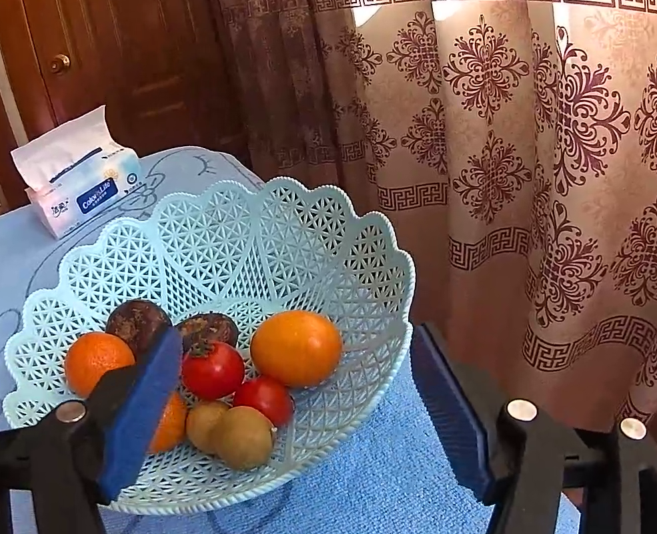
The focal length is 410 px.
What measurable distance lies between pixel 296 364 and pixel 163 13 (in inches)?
52.39

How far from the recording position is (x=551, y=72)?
360 millimetres

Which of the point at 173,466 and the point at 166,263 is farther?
the point at 166,263

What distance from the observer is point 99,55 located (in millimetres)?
1052

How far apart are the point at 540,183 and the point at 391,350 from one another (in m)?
0.401

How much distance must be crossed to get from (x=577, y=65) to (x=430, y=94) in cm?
44.5

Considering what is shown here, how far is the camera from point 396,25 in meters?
0.605

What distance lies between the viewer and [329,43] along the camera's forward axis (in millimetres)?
879

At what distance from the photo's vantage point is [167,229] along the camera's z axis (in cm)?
26.6

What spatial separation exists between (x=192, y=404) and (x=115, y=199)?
0.307 meters

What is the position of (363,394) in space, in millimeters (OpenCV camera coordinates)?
(15, 51, 159)

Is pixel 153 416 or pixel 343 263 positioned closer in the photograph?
pixel 153 416

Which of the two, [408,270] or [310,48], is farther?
[310,48]

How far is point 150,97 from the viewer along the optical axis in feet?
3.901

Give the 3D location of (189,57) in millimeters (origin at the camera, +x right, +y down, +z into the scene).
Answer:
(-452, -686, 1169)

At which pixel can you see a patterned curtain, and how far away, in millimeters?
(597, 189), 301 millimeters

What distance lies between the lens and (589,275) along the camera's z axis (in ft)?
1.155

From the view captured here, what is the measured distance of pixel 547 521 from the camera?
49mm
